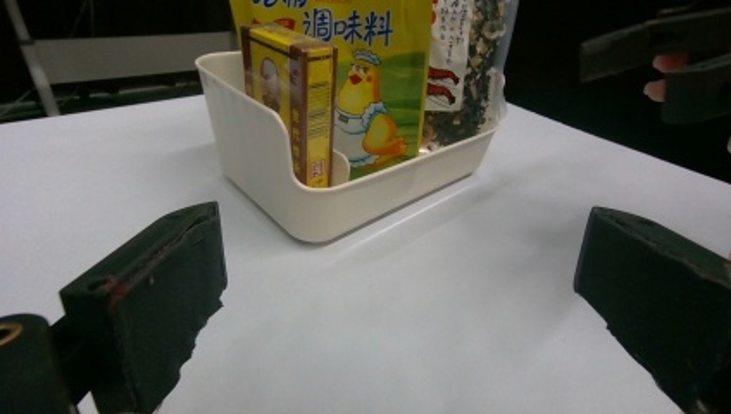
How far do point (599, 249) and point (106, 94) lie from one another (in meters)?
2.293

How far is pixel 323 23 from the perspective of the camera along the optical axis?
0.759ft

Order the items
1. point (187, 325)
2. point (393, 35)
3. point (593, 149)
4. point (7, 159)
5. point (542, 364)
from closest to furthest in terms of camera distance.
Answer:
point (187, 325) < point (542, 364) < point (393, 35) < point (7, 159) < point (593, 149)

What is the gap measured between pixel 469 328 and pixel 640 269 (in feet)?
0.516

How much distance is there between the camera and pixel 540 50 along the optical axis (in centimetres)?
79.1

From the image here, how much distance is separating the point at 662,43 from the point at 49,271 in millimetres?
380

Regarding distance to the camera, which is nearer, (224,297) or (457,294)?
(224,297)

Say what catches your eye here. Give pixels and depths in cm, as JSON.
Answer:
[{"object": "tray", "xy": [328, 202], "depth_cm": 22.5}]

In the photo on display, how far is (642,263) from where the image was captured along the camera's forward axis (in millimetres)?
66

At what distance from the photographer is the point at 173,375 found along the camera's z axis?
7.1 centimetres

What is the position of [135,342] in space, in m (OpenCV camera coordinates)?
(-0.038, 0.022, 0.061)

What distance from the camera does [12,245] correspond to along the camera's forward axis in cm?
22.1

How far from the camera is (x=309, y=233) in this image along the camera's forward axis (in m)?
0.241

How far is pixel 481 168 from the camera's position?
1.240ft

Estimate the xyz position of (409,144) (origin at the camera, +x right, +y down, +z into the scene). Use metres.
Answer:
(0.030, -0.044, 0.258)

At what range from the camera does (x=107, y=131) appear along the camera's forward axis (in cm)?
34.5

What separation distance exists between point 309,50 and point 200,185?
0.159 m

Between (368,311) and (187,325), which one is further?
(368,311)
